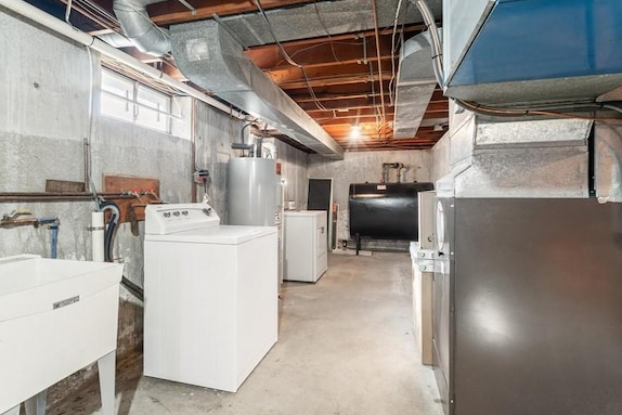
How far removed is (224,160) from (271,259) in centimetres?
164

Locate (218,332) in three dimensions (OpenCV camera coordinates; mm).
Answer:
(-576, 771, 1955)

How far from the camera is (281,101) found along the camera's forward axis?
2828 mm

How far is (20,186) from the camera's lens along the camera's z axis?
1606mm

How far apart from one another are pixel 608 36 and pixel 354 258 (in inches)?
216

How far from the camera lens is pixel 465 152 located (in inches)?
65.4

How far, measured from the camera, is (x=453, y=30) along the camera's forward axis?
1.03 m

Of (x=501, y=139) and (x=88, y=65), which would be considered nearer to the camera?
(x=501, y=139)

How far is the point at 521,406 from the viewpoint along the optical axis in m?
1.50

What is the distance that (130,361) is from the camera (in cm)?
230

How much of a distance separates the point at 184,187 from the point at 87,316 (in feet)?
5.84

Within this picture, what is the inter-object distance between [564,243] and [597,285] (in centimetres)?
22

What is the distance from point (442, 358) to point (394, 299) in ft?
6.36

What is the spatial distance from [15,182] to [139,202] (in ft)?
2.78

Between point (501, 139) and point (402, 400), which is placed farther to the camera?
point (402, 400)

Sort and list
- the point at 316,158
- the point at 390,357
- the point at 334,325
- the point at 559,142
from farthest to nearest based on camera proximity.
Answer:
the point at 316,158 > the point at 334,325 > the point at 390,357 > the point at 559,142

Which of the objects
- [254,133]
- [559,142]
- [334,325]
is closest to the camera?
[559,142]

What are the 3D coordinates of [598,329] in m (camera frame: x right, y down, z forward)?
(1.27, 0.54, 1.43)

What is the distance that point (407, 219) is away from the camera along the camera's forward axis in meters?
6.21

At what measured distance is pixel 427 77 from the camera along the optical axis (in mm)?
2218

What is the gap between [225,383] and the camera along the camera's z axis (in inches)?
77.3

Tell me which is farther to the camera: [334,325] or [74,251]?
[334,325]

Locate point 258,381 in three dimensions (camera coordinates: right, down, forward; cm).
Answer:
(-35, 115, 209)
